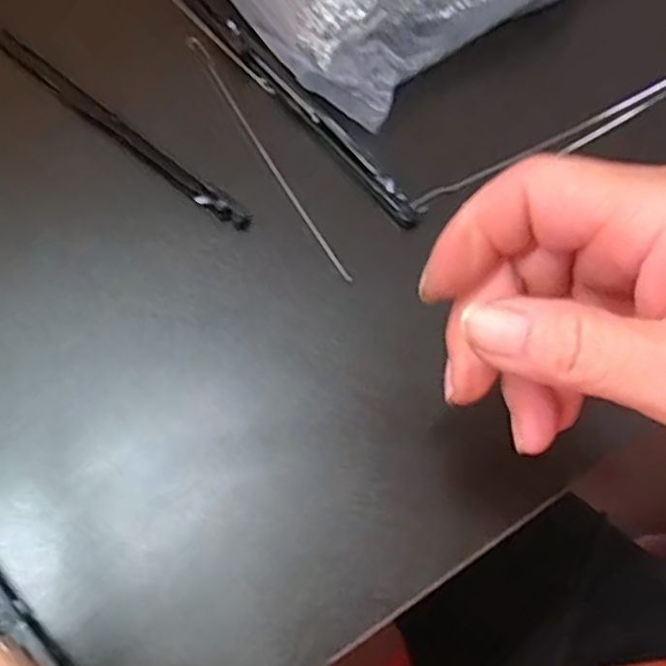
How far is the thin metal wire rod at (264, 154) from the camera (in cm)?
33.4
